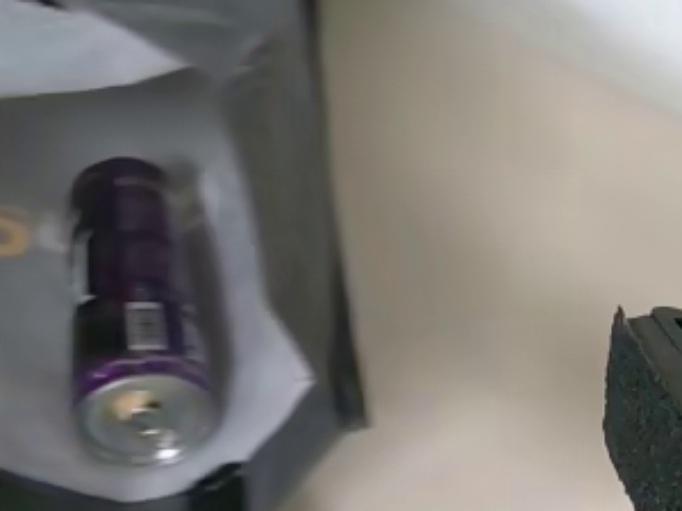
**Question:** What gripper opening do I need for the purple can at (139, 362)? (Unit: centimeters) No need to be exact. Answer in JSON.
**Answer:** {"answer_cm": 5}

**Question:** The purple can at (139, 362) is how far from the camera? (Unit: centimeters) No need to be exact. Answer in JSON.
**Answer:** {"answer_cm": 35}

